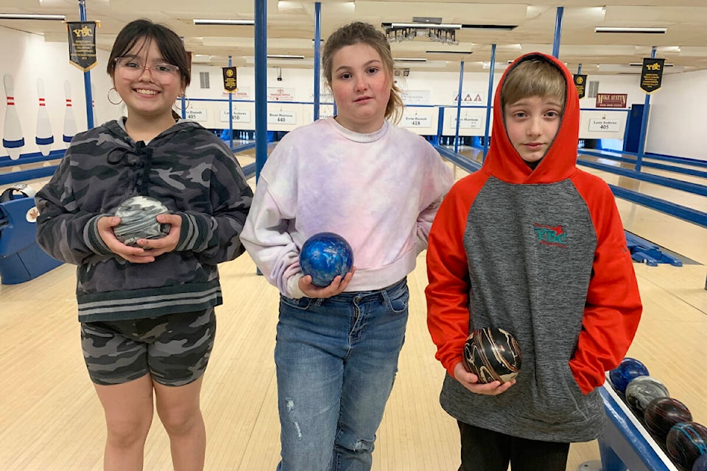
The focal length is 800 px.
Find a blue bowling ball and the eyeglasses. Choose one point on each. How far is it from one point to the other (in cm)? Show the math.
Blue bowling ball: at (325, 257), depth ≈ 168.0 cm
Eyeglasses: at (138, 68), depth ≈ 182.1 cm
Gap in the image plane ≈ 60.9 cm
Depth gap = 182.1 - 168.0 = 14.1 cm
Total distance = √(gap in the image plane² + depth gap²) = √(60.9² + 14.1²) = 62.5 cm
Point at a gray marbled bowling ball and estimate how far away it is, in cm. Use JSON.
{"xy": [140, 220], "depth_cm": 172.7}
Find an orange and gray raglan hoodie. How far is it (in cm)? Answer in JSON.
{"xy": [535, 282], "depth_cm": 171.1}
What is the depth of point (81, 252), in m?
1.774
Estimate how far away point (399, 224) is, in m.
1.859
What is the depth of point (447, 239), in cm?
179.2
